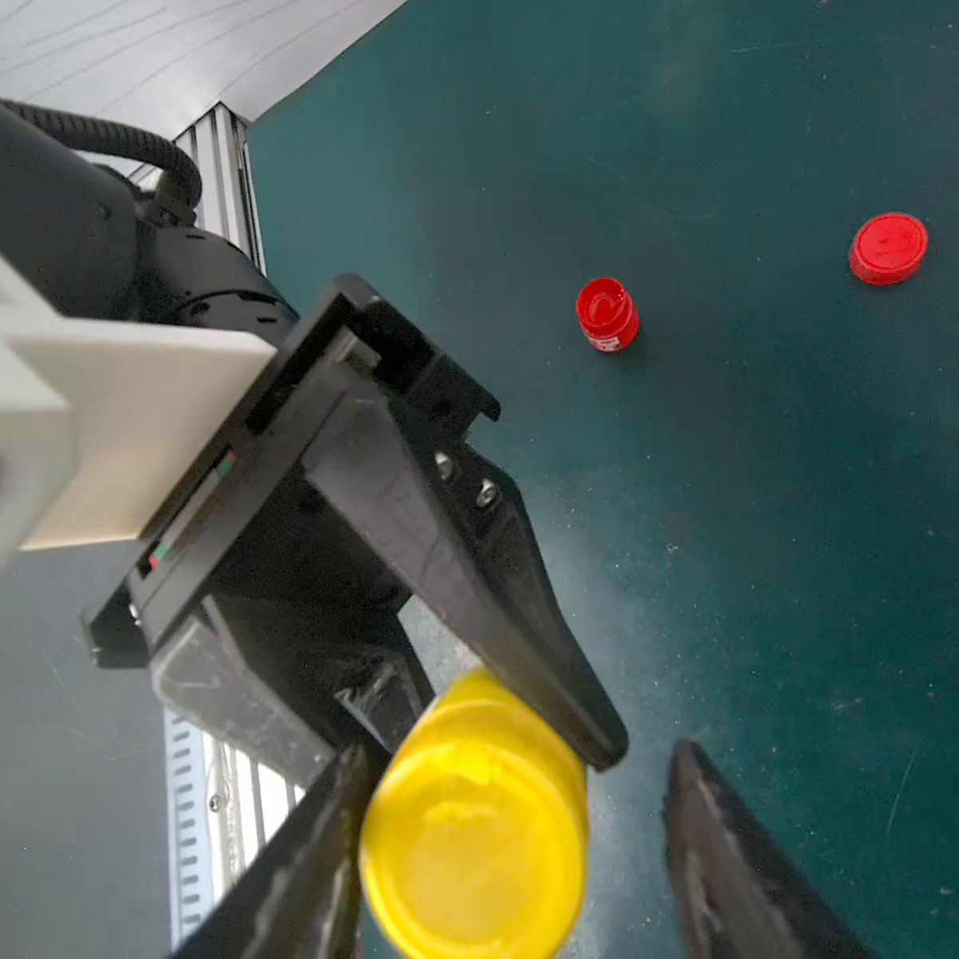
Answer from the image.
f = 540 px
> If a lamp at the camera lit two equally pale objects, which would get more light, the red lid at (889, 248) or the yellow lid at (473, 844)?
The yellow lid.
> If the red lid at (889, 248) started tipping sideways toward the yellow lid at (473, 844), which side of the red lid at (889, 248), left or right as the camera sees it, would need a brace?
Left.
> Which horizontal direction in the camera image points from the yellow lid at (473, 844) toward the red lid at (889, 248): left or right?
Right.
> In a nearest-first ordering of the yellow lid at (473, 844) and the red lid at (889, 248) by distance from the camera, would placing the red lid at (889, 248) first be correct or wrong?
Wrong.
